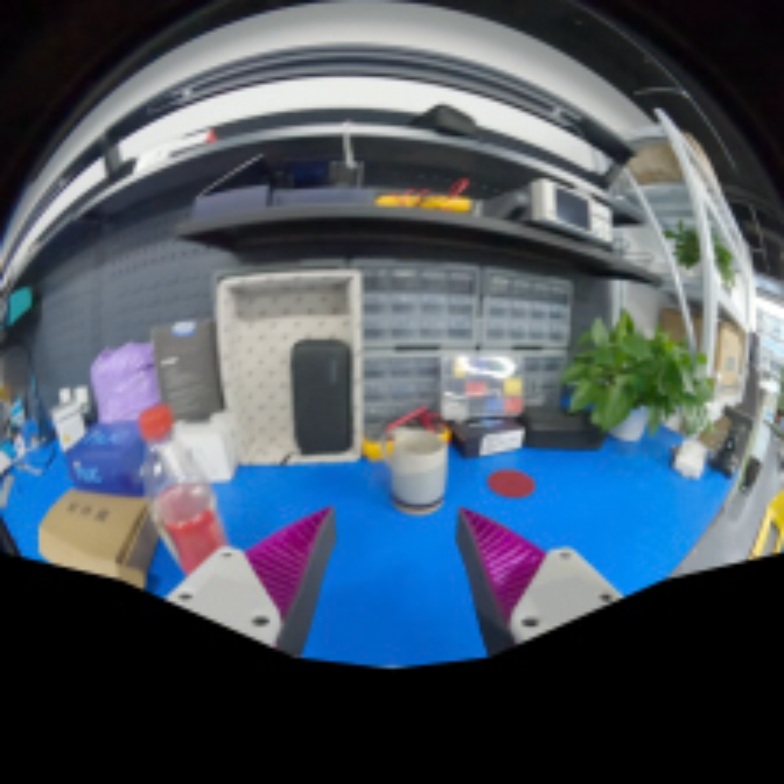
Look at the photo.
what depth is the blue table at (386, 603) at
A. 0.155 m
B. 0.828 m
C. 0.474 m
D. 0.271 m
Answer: D.
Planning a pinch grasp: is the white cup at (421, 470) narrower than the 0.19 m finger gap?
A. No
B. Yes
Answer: B.
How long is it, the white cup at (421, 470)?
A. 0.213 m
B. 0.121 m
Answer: B.
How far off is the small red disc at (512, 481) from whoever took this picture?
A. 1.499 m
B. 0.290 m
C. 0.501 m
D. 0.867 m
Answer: C.
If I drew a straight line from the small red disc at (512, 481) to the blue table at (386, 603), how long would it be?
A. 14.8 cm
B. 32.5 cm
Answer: B.
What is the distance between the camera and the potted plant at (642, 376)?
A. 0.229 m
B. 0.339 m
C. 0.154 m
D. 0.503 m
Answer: D.
